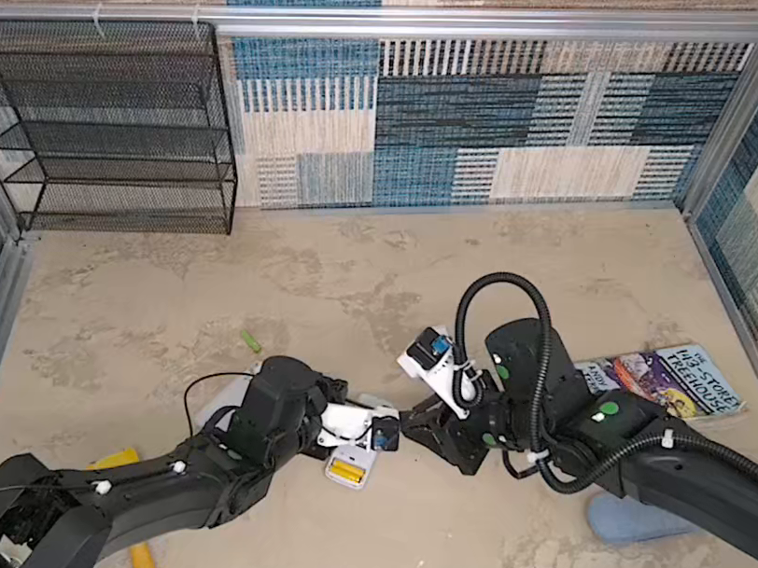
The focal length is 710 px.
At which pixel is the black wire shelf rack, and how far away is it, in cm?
(85, 126), 113.0 cm
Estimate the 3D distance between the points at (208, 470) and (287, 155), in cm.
67.6
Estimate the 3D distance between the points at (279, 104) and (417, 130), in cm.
23.0
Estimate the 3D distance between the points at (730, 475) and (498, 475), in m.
0.430
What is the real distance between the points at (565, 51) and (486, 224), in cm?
31.0
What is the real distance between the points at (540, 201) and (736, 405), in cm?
48.0
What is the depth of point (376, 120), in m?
1.146
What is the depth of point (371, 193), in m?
1.259
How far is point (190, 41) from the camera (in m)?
0.955
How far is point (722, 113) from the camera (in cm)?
113.2
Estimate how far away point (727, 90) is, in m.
1.102
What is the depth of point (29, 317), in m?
1.104
